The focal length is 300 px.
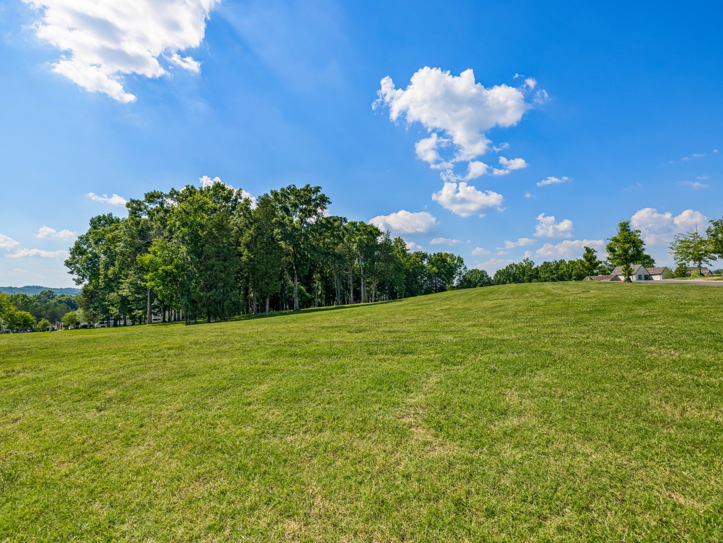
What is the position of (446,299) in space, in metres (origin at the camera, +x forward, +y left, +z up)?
(25.06, -6.97, -2.39)

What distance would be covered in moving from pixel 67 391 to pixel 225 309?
71.8 feet

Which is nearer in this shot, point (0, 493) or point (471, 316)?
point (0, 493)

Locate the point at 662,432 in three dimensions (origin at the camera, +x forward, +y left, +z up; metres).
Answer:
(3.92, -3.82, -2.06)

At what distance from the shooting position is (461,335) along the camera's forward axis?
32.1 ft

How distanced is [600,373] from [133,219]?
46.9 m

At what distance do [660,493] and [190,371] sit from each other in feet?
27.9

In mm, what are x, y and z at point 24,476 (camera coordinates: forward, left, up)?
(3646, 4260, -2577)

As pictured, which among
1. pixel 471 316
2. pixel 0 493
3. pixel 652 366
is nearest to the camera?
pixel 0 493

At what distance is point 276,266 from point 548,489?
30.1 m

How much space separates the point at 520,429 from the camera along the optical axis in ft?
13.9

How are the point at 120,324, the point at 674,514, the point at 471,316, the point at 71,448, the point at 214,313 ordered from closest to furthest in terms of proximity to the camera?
the point at 674,514 < the point at 71,448 < the point at 471,316 < the point at 214,313 < the point at 120,324

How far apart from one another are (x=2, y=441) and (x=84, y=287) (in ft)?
164

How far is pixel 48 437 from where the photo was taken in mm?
4450

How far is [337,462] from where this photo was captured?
147 inches

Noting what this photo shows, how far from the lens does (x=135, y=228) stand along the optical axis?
35163 mm

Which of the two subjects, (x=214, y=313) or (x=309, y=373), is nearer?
(x=309, y=373)

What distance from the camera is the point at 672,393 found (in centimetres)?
485

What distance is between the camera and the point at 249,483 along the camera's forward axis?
11.3 ft

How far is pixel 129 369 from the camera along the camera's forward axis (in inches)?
304

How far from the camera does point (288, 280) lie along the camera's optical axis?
134 ft

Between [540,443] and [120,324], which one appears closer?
[540,443]

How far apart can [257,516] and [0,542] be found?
2.37 m
